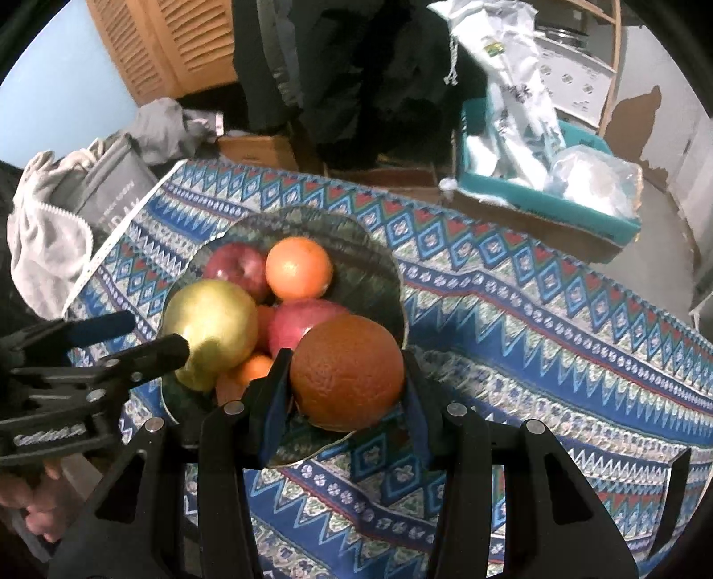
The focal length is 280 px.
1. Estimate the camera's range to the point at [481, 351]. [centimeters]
19.5 centimeters
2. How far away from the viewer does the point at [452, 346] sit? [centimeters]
19.8 centimeters
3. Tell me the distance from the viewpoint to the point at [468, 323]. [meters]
0.204 meters
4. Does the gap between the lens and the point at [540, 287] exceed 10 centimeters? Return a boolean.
true
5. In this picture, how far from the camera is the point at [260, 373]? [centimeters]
19.4 centimeters
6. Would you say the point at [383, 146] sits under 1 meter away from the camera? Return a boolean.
true
